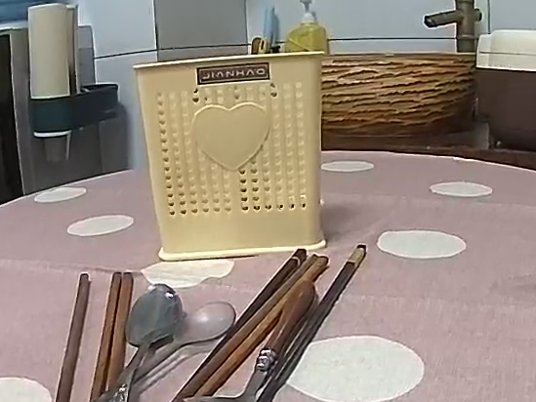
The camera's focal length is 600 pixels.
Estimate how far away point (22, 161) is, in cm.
96.7
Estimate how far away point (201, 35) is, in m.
1.218
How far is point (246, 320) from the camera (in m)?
0.348
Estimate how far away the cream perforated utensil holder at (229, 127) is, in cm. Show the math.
Actual size ≈ 12.9 cm
Opposite edges: (148, 162), (319, 150)
Size in pixels = sqrt((319 - 148)^2 + (162 - 150)^2) = 171 px
Distance from the camera = focal length * actual size / size in pixels = 600 * 12.9 / 171 = 45.3 cm
